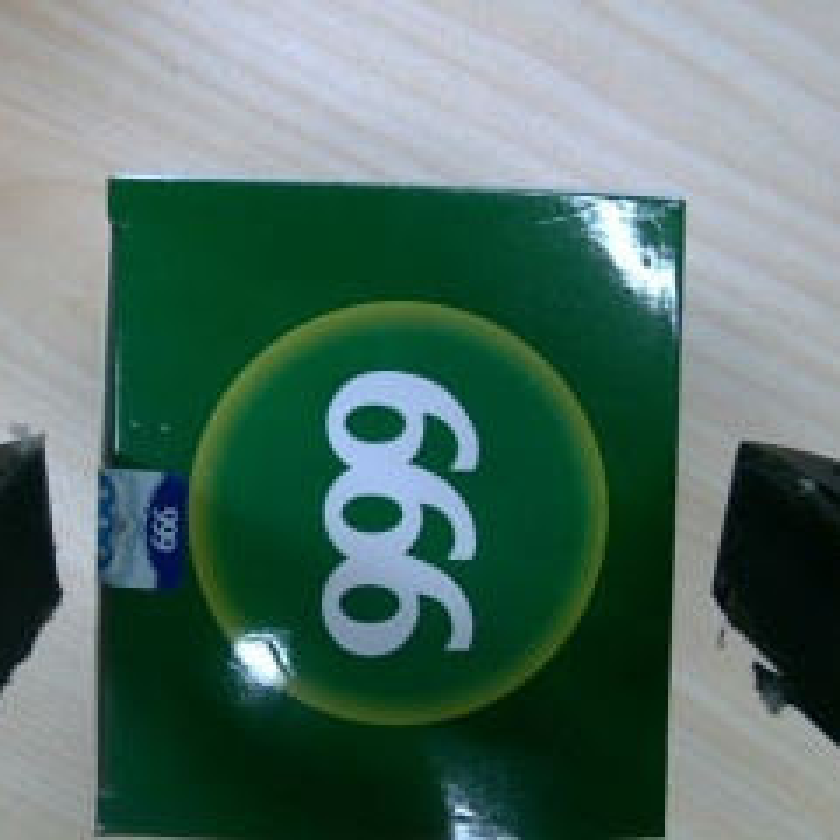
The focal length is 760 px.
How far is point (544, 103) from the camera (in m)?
0.172
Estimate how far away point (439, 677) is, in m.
0.097
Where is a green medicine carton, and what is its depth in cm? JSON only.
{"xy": [390, 481], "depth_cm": 9.7}
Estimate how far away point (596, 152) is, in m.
0.173
